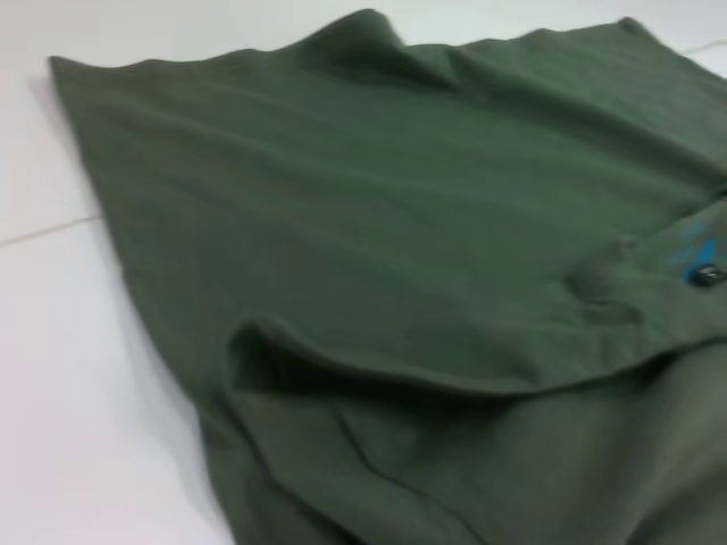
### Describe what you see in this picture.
A piece of dark green fabric, which looks like a garment, is spread over a white surface with thin lines on it. The upper part lies fairly flat, while the lower part is folded and bunched up. Part of a blue and black design shows on the fabric at the right edge.

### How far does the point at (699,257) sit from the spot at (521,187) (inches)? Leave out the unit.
4.0

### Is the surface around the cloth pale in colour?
Yes, it is whitish.

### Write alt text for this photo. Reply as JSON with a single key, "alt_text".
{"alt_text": "A dark green garment or cloth, partly folded and wrinkled, lying on a white surface, with a small blue and black printed mark at the right."}

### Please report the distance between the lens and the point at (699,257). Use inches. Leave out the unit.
14.9

